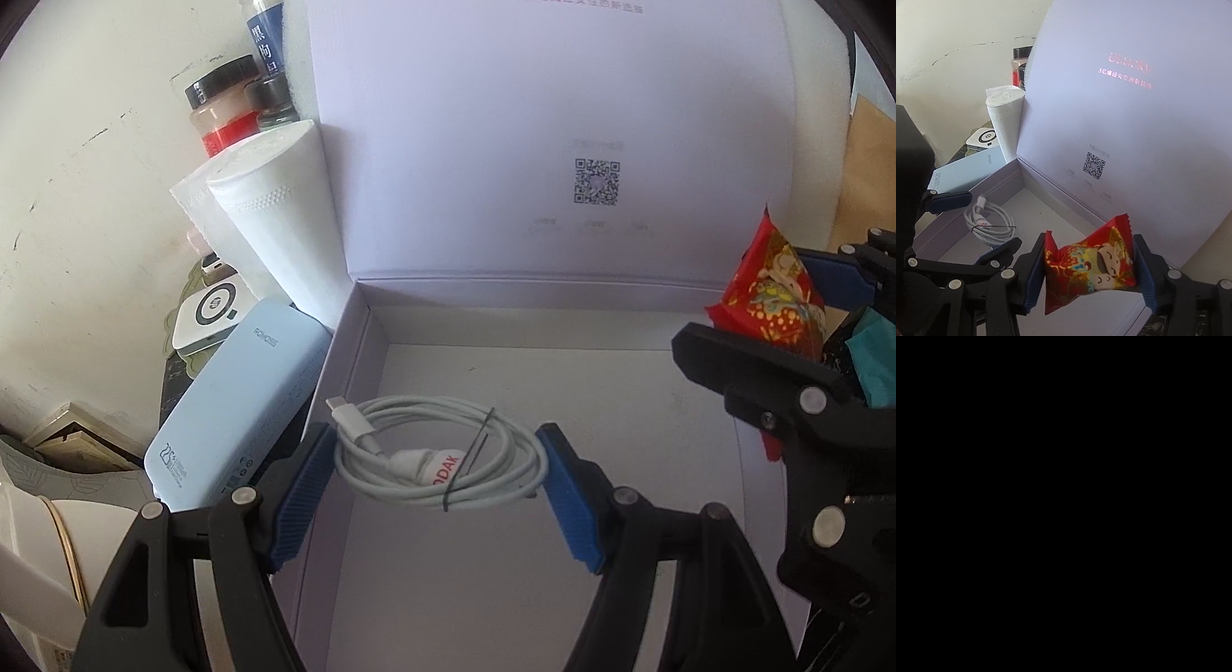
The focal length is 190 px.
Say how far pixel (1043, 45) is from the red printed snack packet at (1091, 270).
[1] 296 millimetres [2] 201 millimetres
2
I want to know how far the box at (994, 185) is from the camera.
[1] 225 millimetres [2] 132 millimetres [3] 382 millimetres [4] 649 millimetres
1
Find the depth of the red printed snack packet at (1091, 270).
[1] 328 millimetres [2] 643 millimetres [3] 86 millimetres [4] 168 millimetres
3
